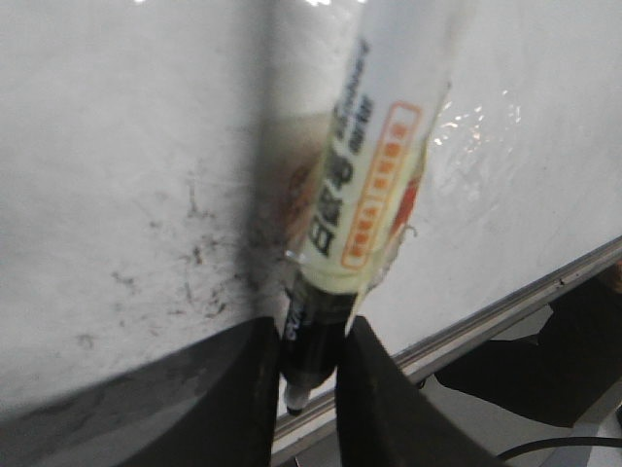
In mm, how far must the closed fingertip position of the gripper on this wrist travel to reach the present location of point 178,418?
41

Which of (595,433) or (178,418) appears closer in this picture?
(178,418)

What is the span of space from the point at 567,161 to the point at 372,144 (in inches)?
5.93

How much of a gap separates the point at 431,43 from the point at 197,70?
0.124 feet

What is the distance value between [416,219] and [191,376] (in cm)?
7.7

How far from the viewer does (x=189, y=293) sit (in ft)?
0.346

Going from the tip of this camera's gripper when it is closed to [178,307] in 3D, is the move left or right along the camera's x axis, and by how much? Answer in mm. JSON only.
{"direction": "left", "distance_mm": 29}

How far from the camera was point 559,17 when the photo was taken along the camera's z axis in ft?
0.443

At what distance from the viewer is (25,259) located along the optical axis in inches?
3.14

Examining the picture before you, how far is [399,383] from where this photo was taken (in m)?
0.083

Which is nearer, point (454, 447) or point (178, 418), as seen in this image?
point (454, 447)

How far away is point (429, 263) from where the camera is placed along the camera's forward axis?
0.165 metres

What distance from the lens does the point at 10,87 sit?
6.6cm

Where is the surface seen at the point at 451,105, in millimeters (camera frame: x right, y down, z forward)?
(37, -29, 127)

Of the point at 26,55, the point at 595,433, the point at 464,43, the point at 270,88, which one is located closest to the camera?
the point at 26,55

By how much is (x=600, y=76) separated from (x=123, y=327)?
0.172 metres

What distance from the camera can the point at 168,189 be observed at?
89mm

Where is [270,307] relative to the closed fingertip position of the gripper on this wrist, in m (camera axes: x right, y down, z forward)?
(-0.010, -0.009, 0.009)

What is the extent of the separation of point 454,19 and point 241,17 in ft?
0.168

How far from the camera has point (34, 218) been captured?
77mm

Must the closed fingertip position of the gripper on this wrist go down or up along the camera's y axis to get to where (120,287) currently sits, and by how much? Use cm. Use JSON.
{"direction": "up", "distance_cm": 1.9}

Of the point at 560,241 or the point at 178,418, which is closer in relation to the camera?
the point at 178,418

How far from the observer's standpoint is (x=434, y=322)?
0.193m

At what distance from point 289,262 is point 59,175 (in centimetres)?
4.5

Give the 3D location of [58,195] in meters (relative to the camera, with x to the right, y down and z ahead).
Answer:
(-0.041, -0.003, 0.078)

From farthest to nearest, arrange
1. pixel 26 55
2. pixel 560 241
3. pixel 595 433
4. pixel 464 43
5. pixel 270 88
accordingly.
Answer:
pixel 595 433 → pixel 560 241 → pixel 464 43 → pixel 270 88 → pixel 26 55

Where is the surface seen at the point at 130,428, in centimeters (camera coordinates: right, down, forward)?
(-4.4, 5.2, 11.7)
